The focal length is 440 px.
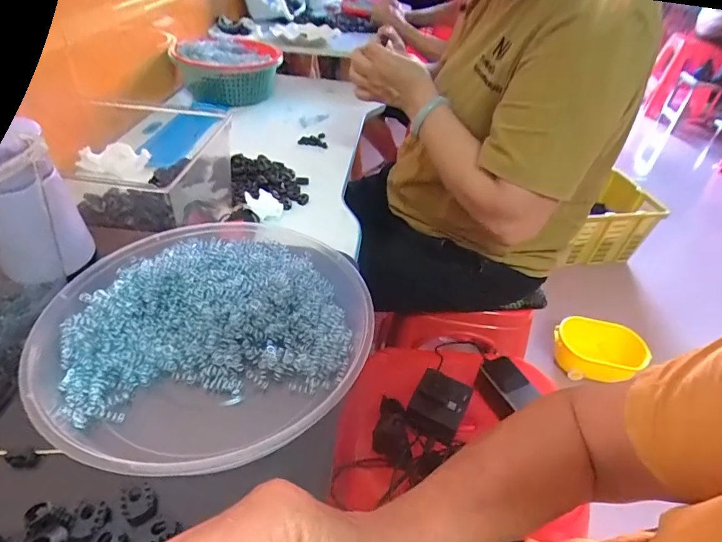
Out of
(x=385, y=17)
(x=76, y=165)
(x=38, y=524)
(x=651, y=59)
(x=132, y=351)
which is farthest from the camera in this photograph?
(x=385, y=17)

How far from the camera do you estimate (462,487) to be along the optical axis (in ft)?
0.799

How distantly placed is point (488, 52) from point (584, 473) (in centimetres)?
56.0

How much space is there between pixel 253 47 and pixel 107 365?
3.128 ft

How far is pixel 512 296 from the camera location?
800 mm

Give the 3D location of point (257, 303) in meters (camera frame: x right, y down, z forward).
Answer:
(-0.083, 0.026, 0.351)

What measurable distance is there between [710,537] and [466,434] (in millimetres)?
476

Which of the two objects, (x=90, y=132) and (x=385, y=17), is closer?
(x=90, y=132)

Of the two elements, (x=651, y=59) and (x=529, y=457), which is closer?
(x=529, y=457)

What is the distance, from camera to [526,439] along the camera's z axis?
0.940ft

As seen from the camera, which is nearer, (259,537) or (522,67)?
(259,537)

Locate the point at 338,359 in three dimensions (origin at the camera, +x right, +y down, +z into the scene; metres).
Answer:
(-0.017, 0.067, 0.330)

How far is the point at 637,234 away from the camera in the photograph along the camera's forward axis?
64.42 inches

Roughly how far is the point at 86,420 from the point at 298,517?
0.634ft

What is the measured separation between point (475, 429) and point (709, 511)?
473 mm

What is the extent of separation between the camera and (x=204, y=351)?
1.087ft

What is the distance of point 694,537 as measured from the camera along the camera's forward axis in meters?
0.191

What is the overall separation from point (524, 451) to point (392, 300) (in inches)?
21.85

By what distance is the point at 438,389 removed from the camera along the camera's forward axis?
609 millimetres

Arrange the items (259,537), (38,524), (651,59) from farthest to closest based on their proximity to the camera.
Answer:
(651,59) → (38,524) → (259,537)

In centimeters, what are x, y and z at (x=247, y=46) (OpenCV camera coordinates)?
(-27.3, -54.0, 105.7)

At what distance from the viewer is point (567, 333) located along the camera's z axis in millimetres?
1227

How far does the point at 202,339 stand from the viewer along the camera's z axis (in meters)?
0.337
